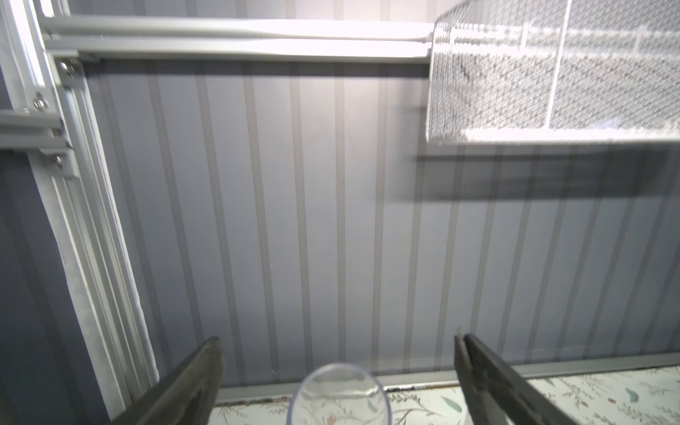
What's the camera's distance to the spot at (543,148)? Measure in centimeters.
Roughly 33.8cm.
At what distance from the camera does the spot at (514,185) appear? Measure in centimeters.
Roughly 34.9cm.
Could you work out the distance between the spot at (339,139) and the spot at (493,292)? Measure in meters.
Roughly 0.341m.
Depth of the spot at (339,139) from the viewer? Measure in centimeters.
Roughly 31.9cm.
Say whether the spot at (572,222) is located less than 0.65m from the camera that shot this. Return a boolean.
True
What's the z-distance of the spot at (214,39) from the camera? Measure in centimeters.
Roughly 27.0cm.
